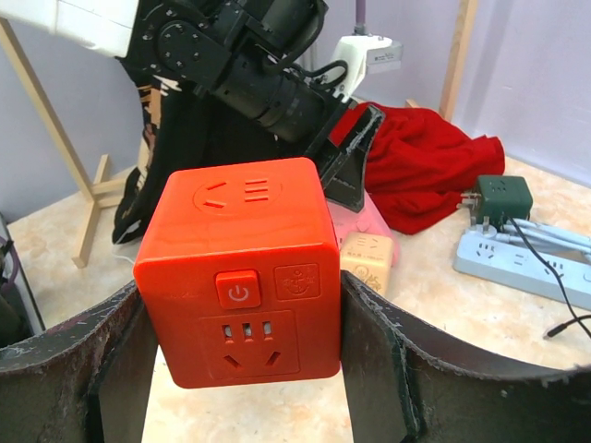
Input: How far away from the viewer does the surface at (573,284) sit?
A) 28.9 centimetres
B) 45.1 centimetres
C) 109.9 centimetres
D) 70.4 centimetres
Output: B
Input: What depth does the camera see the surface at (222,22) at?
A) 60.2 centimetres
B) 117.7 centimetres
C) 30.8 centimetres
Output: C
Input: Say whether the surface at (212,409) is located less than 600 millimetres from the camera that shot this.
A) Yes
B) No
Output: A
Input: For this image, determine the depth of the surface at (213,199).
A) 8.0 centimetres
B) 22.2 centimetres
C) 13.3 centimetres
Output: C
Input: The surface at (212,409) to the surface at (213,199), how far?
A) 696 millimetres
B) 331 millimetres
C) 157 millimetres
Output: B
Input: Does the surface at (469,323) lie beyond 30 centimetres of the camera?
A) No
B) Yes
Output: B
